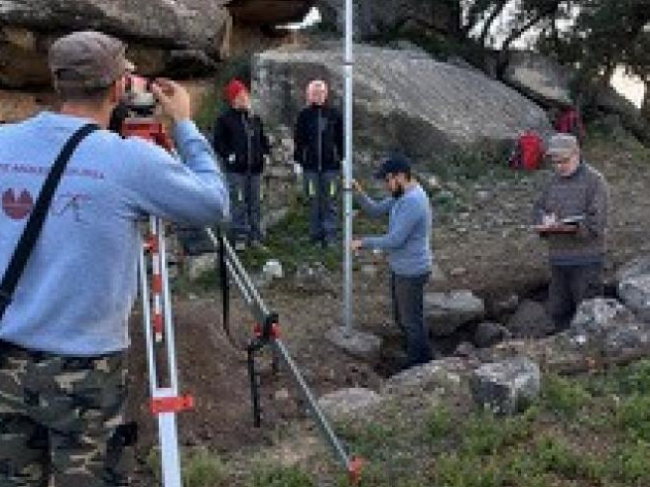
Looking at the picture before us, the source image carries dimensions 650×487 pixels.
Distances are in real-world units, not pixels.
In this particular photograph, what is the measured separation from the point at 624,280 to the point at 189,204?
5.61m

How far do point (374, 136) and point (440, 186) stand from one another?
1394 mm

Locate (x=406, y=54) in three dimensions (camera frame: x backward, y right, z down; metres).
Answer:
(-18.15, 1.37, -3.19)

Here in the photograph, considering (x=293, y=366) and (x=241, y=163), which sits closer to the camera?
(x=293, y=366)

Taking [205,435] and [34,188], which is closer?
[34,188]

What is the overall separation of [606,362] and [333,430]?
1883 millimetres

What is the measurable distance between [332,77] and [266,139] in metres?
3.00

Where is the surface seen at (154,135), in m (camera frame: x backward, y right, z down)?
(-3.97, -0.63, -0.40)

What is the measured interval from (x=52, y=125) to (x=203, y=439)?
11.3ft

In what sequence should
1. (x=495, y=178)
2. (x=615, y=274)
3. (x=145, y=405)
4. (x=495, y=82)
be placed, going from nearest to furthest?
(x=145, y=405)
(x=615, y=274)
(x=495, y=178)
(x=495, y=82)

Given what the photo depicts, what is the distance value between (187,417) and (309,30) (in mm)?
13975

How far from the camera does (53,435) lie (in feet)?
12.0

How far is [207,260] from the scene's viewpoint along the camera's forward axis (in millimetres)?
11793

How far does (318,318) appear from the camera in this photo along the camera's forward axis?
35.1ft

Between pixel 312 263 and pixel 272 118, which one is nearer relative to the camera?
pixel 312 263

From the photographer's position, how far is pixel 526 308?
10.6 metres

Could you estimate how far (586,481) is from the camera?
18.5 feet

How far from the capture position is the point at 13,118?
1598 cm

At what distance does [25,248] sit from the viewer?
3407mm

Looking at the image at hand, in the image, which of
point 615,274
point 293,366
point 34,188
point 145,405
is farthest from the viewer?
point 615,274

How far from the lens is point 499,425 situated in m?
6.08

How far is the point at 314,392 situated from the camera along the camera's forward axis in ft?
28.0

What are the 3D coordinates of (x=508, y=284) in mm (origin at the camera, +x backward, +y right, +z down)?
(-11490, 1951, 433)
